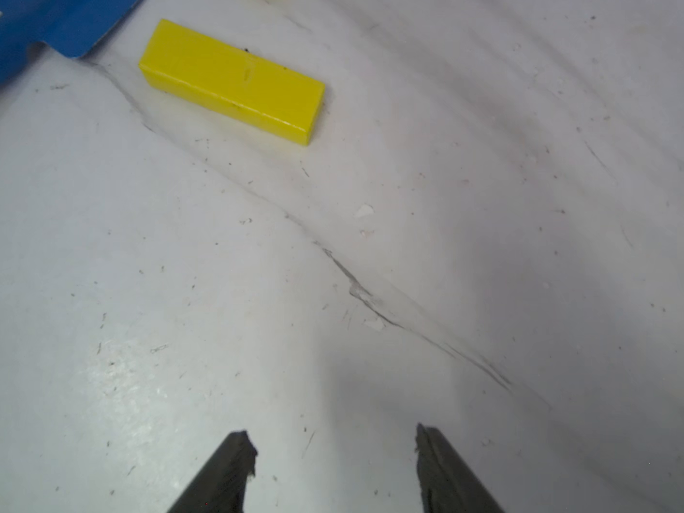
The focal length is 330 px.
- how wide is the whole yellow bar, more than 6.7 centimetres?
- nope
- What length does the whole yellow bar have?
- 9.4 centimetres
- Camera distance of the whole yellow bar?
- 16.9 centimetres
